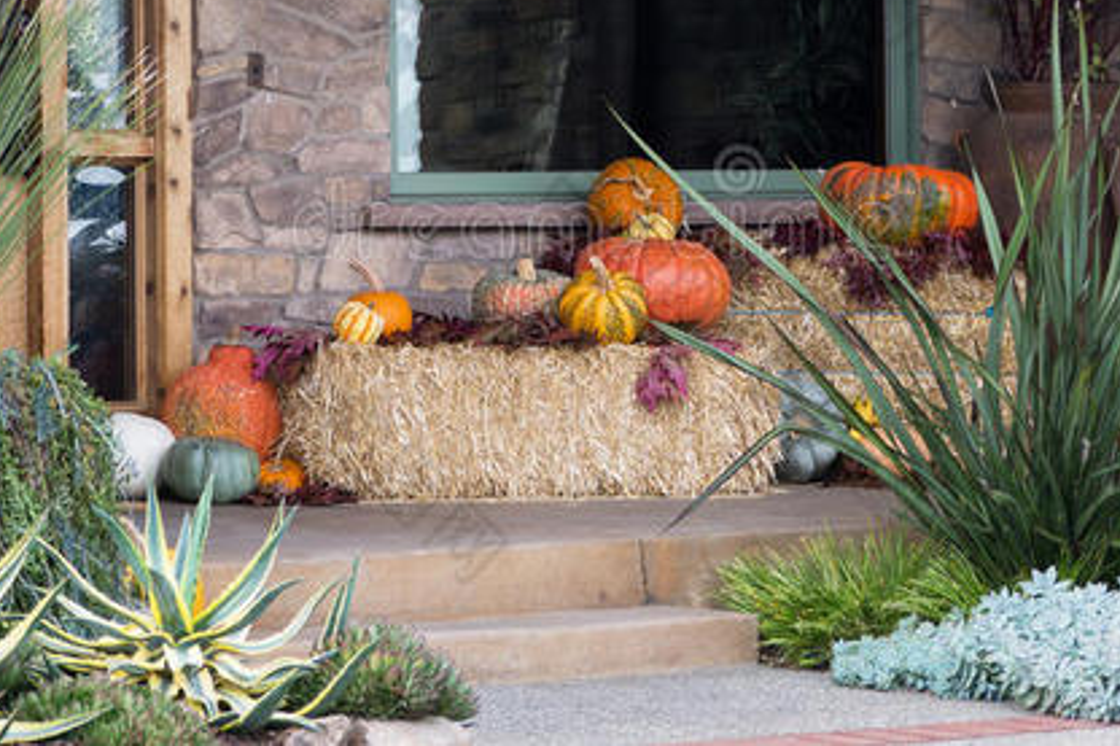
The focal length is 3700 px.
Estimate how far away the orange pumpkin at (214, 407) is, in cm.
980.0
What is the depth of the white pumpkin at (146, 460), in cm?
958.3
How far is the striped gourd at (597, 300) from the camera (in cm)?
976.6
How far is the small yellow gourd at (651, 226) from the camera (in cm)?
1062.0
